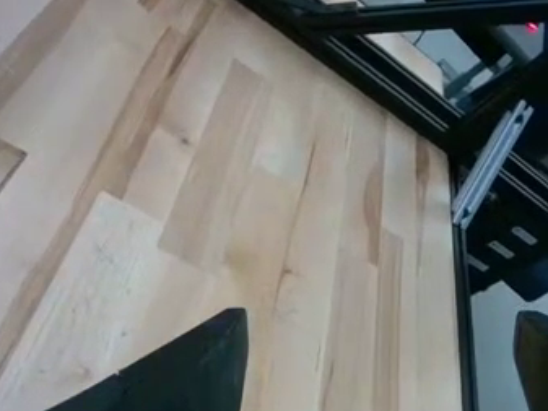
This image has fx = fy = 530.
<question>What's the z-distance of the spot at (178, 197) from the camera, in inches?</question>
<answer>14.1 in</answer>
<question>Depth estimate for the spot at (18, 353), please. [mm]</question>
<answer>257 mm</answer>
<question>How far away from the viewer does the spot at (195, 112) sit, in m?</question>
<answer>0.410 m</answer>
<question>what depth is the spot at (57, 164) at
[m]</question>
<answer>0.323 m</answer>
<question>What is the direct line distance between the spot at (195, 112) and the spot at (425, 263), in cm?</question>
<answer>24.0 cm</answer>
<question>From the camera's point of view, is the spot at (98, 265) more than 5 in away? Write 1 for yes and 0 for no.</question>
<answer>1</answer>
